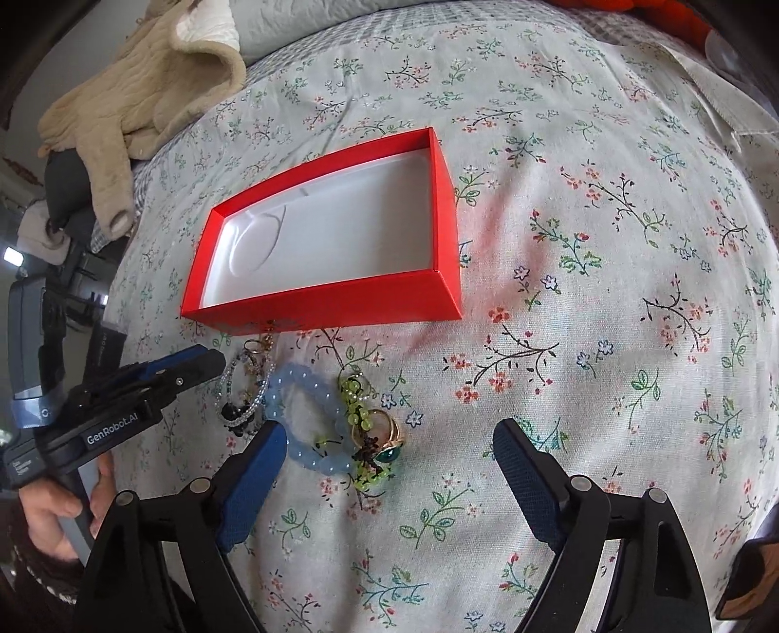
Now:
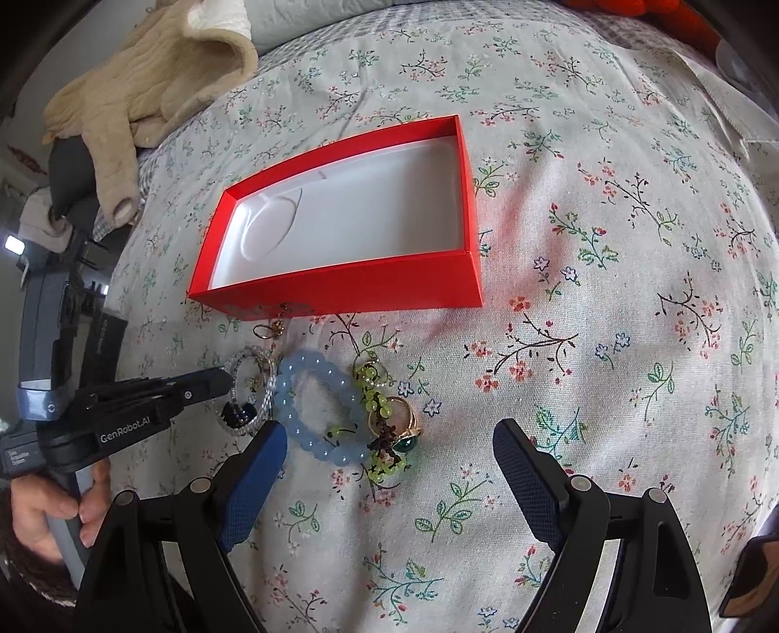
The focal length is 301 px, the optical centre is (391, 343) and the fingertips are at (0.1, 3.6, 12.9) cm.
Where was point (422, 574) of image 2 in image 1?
[408, 579]
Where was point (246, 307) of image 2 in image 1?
[237, 323]
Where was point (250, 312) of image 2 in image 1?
[241, 328]
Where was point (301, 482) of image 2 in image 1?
[293, 490]
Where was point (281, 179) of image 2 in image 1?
[265, 197]
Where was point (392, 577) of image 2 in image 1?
[379, 581]
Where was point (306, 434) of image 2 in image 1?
[296, 444]
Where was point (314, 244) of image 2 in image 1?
[298, 260]
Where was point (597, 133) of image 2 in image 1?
[581, 134]
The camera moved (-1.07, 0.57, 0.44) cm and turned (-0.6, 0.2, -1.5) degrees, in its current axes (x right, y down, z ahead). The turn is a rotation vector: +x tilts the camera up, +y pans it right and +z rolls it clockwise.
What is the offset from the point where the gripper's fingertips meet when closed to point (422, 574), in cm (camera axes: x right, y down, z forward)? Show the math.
Same point in image 1: (408, 579)
Lens distortion: too large to triangulate
Depth by eye ≈ 12.1 cm
Right of the camera ≈ 1.6 cm
Down from the camera ≈ 11.9 cm
From the fingertips = (right, down, depth) - fingertips = (1.6, 11.9, 12.1) - (0.1, 3.6, 12.9) = (1.5, 8.3, -0.8) cm
Would closing now pinch that exact spot? no
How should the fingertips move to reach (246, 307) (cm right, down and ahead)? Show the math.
Same point in image 1: (237, 323)
Lens distortion: too large to triangulate
Depth by eye ≈ 18.2 cm
Right of the camera ≈ -9.6 cm
Down from the camera ≈ -2.4 cm
From the fingertips = (right, down, depth) - fingertips = (-9.6, -2.4, 18.2) - (0.1, 3.6, 12.9) = (-9.7, -6.0, 5.3) cm
Would closing now pinch that exact spot? no
